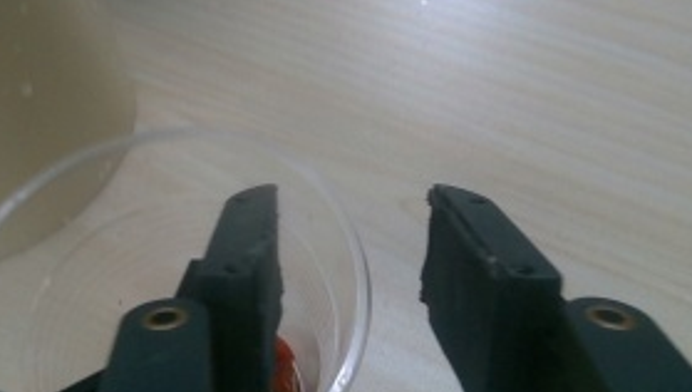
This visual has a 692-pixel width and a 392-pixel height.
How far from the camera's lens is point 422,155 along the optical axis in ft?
0.725

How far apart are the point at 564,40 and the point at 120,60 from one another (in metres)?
0.198

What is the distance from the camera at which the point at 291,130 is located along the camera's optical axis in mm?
222

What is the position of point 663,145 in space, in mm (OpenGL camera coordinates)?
(131, 21, -232)

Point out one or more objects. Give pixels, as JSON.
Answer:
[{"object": "clear plastic cup", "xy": [53, 266]}]

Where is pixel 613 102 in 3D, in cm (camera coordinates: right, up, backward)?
(11.5, 4.0, -24.2)

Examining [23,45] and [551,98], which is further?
[551,98]

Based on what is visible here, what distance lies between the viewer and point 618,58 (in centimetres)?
25.5

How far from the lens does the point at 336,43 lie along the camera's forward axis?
0.248m

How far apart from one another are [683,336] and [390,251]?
0.102 meters

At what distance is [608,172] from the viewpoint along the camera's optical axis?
22.3cm

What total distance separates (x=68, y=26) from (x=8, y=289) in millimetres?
96

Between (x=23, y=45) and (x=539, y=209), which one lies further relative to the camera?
(x=539, y=209)

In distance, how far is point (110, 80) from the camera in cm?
18.7

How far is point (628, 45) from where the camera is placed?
260 mm

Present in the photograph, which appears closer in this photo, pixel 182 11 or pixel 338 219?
pixel 338 219

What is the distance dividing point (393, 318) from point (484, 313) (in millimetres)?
112

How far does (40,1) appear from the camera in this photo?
0.134m
